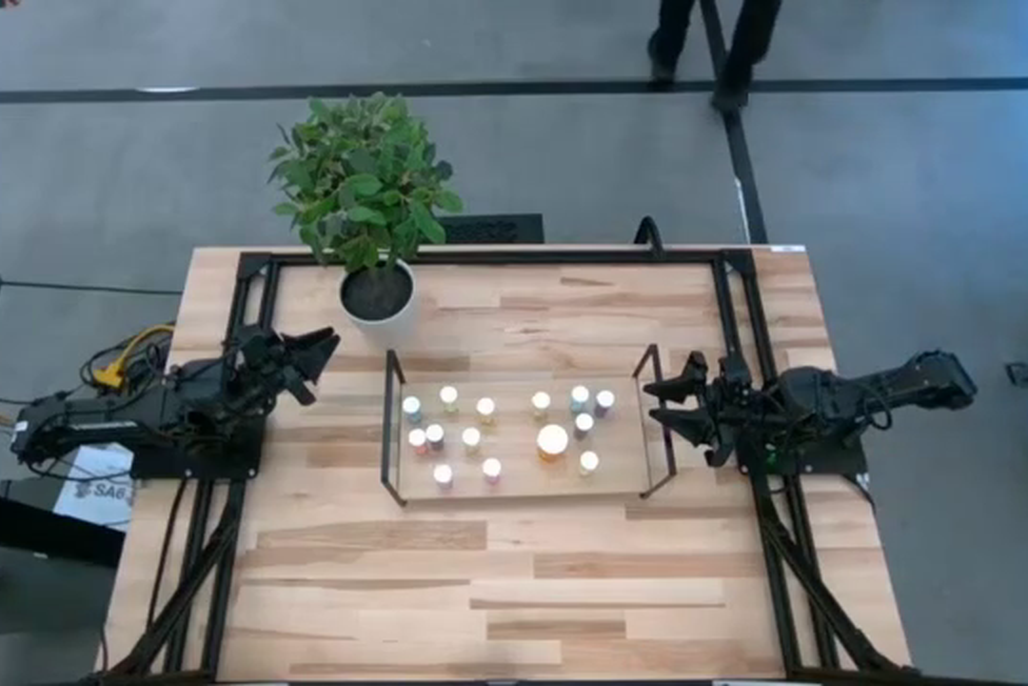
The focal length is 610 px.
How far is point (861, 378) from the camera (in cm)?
86.6
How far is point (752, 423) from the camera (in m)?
0.839
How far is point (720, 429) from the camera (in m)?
0.781
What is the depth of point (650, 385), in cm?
87.3
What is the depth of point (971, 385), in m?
0.900
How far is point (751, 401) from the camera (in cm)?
79.3
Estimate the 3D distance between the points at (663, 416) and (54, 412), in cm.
85.0
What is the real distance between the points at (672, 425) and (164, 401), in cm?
71.0
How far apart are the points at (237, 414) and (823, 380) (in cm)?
79.4
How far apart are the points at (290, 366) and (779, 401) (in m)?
0.657
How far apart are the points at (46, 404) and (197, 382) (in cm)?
26.0
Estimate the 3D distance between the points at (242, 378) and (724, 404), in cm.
66.9
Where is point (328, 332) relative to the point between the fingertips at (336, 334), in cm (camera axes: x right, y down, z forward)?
-1.4, -0.3, 0.9
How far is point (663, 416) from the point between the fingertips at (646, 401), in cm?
3.7
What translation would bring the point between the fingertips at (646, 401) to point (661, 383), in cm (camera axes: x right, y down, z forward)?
2.6, -2.3, 1.6
